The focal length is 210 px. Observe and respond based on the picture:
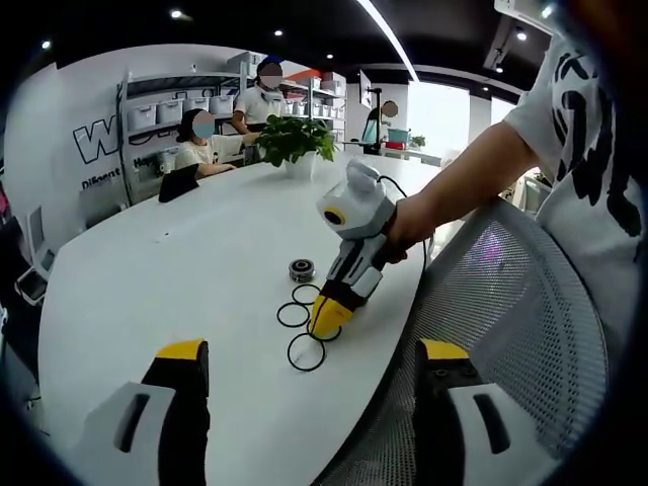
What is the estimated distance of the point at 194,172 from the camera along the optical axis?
2.798 ft

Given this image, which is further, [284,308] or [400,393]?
[284,308]

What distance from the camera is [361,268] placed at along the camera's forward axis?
21.9 centimetres

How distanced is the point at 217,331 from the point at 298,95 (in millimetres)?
4268

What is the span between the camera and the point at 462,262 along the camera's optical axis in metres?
0.285

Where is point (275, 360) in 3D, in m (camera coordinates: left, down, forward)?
(0.051, 0.131, 0.219)

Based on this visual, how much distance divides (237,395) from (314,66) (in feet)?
17.262

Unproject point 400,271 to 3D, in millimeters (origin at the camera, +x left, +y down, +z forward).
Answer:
(-144, 44, 363)

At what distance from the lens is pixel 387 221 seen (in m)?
0.232

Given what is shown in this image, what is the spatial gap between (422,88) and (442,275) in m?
5.860

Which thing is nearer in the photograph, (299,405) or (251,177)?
(299,405)

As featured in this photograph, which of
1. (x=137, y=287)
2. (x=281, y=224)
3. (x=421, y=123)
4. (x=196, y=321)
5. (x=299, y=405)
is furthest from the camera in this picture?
(x=421, y=123)

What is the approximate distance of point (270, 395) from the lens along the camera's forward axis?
7.12 inches

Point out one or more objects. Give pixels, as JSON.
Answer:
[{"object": "mesh chair", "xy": [495, 294]}]

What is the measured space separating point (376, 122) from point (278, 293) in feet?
6.956

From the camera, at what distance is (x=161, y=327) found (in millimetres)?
236

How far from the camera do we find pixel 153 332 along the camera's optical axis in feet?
0.742

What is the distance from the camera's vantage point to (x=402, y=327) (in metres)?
0.258
